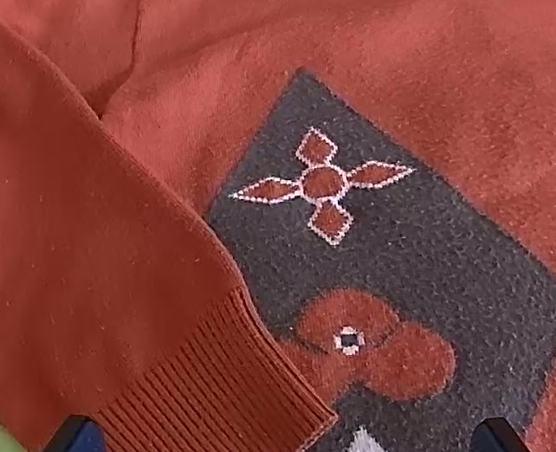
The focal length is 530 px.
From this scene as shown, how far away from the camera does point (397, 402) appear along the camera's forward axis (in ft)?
0.613

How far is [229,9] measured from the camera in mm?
310

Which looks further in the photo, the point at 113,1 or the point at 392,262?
the point at 113,1

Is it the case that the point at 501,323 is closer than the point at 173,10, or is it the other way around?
the point at 501,323

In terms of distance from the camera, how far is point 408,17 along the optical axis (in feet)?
0.953

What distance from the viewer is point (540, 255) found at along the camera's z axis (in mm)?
208

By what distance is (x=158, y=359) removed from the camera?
0.199 m

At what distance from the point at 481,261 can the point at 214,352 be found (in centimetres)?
11.4

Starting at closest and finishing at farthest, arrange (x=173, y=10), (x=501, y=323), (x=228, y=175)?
(x=501, y=323), (x=228, y=175), (x=173, y=10)

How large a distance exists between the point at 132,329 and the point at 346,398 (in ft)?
0.292

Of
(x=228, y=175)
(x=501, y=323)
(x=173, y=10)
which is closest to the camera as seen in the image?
(x=501, y=323)

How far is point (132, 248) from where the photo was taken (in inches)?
8.59

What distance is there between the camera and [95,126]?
0.790ft

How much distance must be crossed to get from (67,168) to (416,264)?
0.166 m

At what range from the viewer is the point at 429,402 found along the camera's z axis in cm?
18.5

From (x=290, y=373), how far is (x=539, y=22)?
0.840 ft

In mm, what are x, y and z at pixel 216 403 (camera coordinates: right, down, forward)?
(-23, 64, 186)

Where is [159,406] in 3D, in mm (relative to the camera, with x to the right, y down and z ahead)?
(-45, 68, 191)

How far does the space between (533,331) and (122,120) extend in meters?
0.219

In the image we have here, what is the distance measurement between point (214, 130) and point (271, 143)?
0.030 metres

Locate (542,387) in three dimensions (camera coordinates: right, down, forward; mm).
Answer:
(102, 60, 180)

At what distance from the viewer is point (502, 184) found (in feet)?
0.750

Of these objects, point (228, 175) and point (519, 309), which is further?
point (228, 175)
